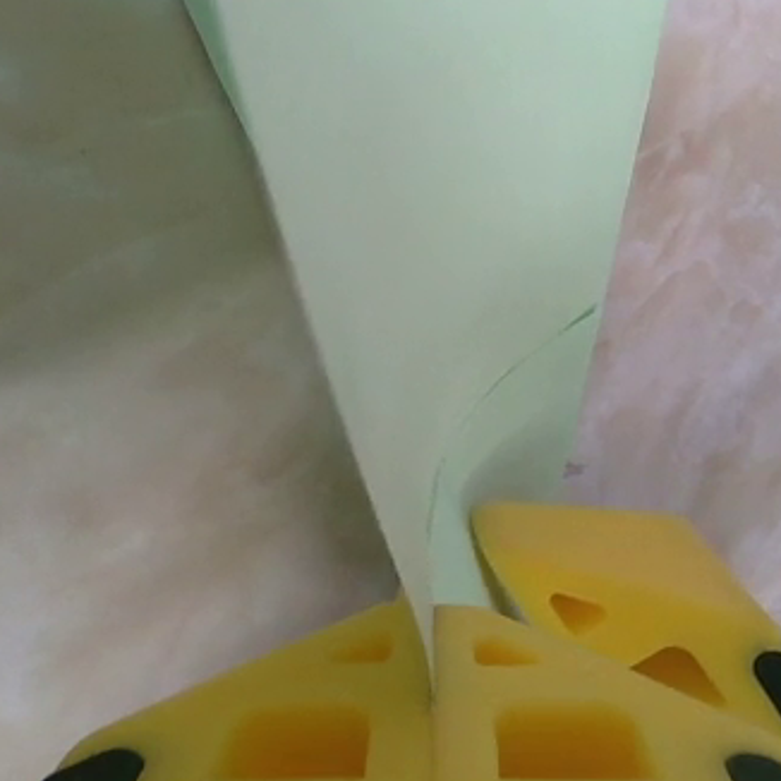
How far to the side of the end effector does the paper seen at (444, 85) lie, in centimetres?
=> 0.1 centimetres to the right
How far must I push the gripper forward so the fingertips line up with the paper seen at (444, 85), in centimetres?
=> Approximately 6.5 centimetres
